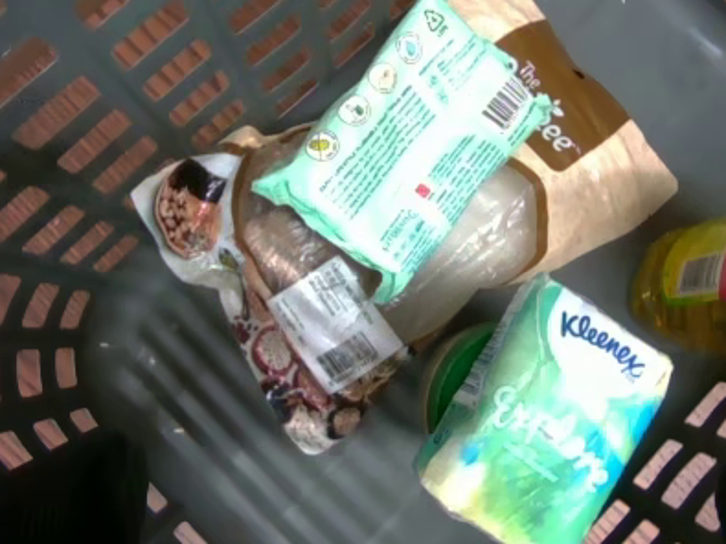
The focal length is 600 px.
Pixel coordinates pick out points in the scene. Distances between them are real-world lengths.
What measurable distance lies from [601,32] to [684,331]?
166mm

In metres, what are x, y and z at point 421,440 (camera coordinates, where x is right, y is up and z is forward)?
(0.029, -0.080, 0.286)

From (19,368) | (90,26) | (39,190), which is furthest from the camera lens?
(19,368)

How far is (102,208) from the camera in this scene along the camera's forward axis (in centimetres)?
23.8

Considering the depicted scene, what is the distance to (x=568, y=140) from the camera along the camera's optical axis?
274 mm

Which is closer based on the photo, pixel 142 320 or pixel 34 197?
pixel 34 197

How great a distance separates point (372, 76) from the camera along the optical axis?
0.766 ft

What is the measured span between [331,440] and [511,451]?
120 mm

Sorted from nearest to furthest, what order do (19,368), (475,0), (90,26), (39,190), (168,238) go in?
(90,26) < (39,190) < (19,368) < (168,238) < (475,0)

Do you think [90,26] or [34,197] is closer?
[90,26]

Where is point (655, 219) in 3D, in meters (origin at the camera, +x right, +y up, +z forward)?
(0.150, 0.027, 0.293)

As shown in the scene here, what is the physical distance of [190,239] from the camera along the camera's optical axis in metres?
0.267

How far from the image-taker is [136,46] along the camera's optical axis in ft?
0.605

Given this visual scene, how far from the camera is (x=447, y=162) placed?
0.809 ft

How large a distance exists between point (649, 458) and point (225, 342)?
20.4 cm

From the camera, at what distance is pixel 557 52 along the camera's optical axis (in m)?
0.290

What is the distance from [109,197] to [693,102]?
0.939 feet

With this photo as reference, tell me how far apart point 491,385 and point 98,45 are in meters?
0.149

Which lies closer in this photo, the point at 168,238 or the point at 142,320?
the point at 168,238

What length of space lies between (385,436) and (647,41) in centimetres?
24.7

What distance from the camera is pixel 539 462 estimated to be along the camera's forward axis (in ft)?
0.565

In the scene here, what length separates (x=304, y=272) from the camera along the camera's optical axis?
254 mm

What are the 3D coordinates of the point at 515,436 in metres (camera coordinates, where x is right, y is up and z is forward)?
(0.045, -0.048, 0.173)
